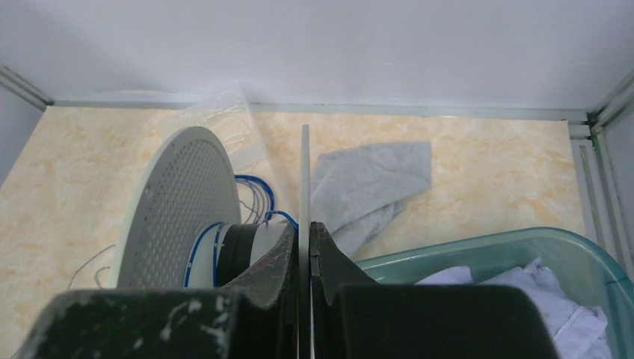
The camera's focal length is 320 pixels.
what is distance of the spot at pixel x=54, y=30 to the camera
A) 0.588 m B) 0.159 m C) 0.305 m D) 0.082 m
Answer: A
what is distance of the spot at pixel x=438, y=83 to the camera
A) 0.559 m B) 0.288 m
Answer: A
what is distance of the spot at pixel x=591, y=271 to the camera
A) 0.036 m B) 0.080 m C) 0.387 m D) 0.176 m
Answer: C
what is distance of the spot at pixel x=36, y=241 to the camera
A) 0.621 m B) 0.354 m
Answer: A
what is distance of the spot at pixel x=42, y=333 to the camera
A) 0.011 m B) 0.006 m C) 0.032 m D) 0.018 m
Answer: C
what is distance of the spot at pixel x=540, y=301 to the camera
A) 1.544 m B) 0.180 m C) 0.755 m D) 0.369 m
Answer: D
How far does the spot at pixel x=66, y=186 lie from the point of view of this shot?
A) 2.758 m B) 1.353 m C) 5.623 m D) 0.664 m
Answer: D
